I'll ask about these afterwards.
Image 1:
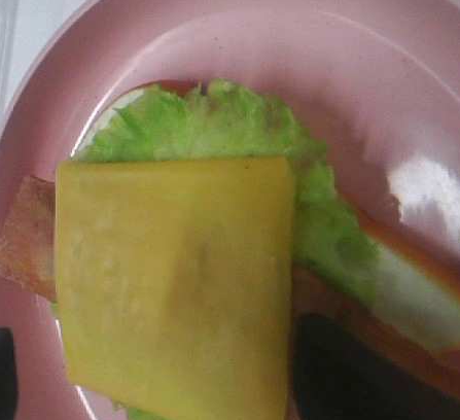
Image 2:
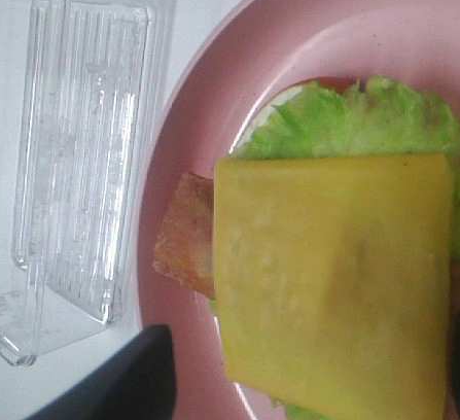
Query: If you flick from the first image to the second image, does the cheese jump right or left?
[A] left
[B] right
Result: B
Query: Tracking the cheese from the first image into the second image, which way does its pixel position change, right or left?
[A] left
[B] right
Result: B
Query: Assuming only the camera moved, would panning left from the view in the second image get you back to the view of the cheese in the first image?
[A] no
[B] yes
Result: A
